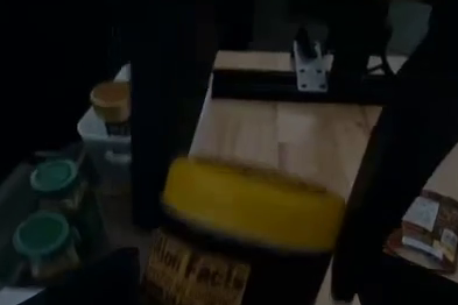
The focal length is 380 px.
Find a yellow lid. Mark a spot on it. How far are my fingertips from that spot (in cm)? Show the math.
Where the fingertips would meet: at (251, 265), depth ≈ 11.0 cm
Yellow lid: at (252, 203), depth ≈ 8.0 cm
Forward = object depth - fingertip depth = 8.0 - 11.0 = -3.0 cm
Right of the fingertips ≈ -0.3 cm
Down from the fingertips ≈ -1.8 cm
Straight-line distance = √(forward² + right² + down²) = √((-3.0)² + (-0.3)² + (-1.8)²) = 3.5 cm
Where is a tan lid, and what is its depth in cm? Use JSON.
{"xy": [110, 96], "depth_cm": 45.0}
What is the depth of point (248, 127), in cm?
59.6
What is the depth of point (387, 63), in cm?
67.0
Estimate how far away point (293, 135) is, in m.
0.578
